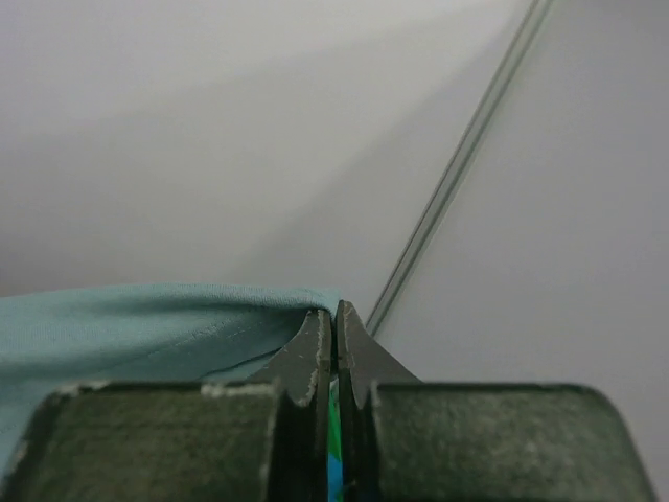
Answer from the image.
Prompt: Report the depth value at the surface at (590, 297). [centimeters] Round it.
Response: ~49cm

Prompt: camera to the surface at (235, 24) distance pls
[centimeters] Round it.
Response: ~58cm

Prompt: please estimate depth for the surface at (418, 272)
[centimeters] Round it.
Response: ~78cm

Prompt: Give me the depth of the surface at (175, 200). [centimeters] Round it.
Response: ~70cm

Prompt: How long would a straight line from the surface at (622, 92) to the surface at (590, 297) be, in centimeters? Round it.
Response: ~26cm

